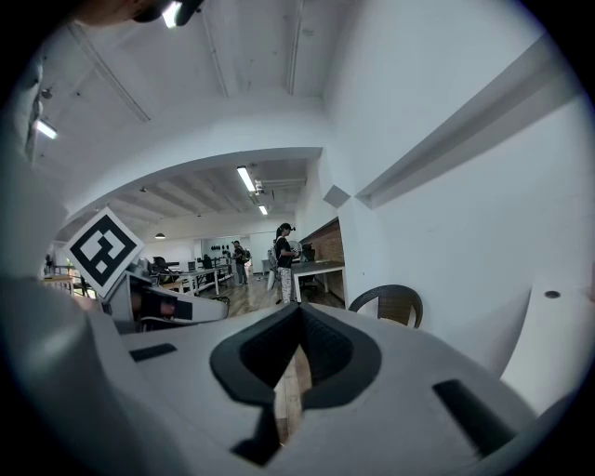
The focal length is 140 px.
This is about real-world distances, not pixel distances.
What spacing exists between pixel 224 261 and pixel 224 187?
2937mm

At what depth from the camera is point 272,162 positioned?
122.05 inches

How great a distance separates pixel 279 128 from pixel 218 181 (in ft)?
11.503

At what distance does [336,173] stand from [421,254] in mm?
1019

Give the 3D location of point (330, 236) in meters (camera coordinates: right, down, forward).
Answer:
(0.604, 0.044, 2.640)

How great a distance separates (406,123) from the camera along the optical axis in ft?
1.747

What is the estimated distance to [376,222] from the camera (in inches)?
47.37

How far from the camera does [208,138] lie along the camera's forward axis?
51.74 inches

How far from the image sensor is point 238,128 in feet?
4.444

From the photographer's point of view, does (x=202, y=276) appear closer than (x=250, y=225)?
Yes

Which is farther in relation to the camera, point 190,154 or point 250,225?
point 250,225

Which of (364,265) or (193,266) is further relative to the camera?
(193,266)

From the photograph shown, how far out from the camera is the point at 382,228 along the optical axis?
3.708ft

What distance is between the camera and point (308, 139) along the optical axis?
141.2cm

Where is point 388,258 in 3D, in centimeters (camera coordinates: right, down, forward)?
(77.1, 21.4, 108.6)

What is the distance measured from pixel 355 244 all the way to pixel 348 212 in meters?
0.336

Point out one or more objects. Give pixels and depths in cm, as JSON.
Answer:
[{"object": "chair", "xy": [391, 302], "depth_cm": 89.3}]

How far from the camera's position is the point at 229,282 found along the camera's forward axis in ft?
16.982
